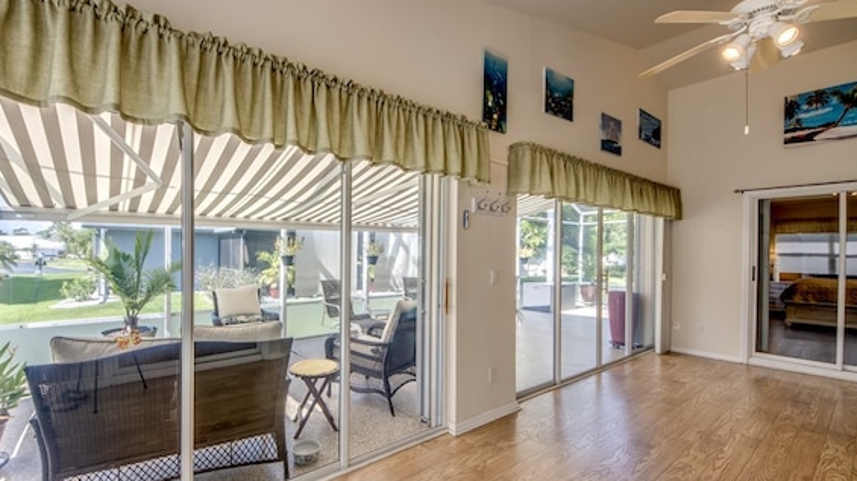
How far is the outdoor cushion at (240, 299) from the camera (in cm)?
226.2
